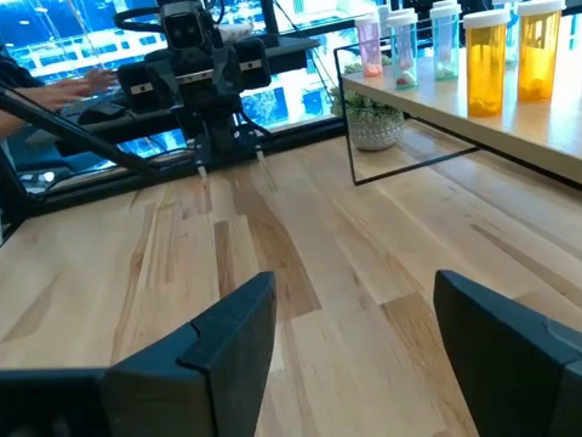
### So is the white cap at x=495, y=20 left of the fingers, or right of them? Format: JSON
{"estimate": "right"}

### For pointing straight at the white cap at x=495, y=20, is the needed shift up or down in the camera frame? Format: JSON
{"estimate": "up"}

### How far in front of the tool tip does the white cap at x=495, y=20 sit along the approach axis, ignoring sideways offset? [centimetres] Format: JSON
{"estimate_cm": 15.9}

